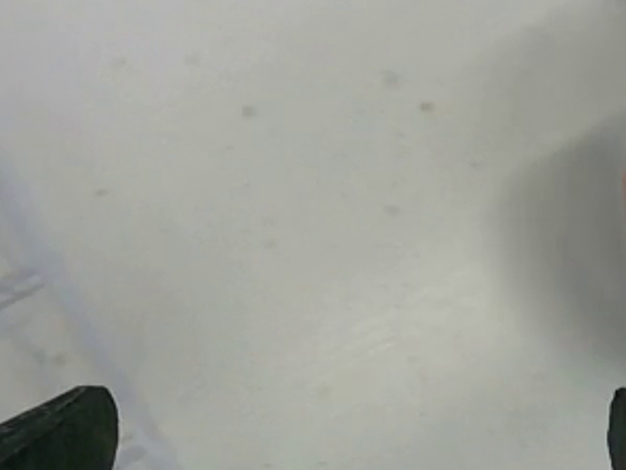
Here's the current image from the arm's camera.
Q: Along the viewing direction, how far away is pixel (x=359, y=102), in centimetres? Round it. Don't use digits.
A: Fifty-one centimetres
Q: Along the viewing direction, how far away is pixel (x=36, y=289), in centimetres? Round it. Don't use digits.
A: Forty-seven centimetres
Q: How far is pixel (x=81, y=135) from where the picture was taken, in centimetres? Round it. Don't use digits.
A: Fifty centimetres
